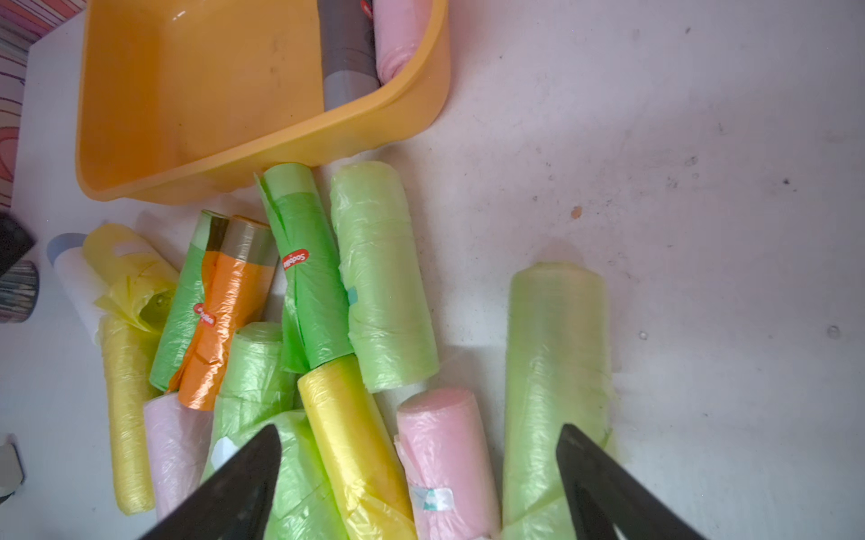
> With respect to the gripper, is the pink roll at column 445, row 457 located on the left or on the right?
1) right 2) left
1) right
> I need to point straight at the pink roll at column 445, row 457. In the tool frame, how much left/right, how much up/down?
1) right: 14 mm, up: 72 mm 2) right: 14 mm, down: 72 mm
2) right: 14 mm, down: 72 mm
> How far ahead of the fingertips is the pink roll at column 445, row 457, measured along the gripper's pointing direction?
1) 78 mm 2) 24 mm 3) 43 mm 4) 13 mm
3) 43 mm
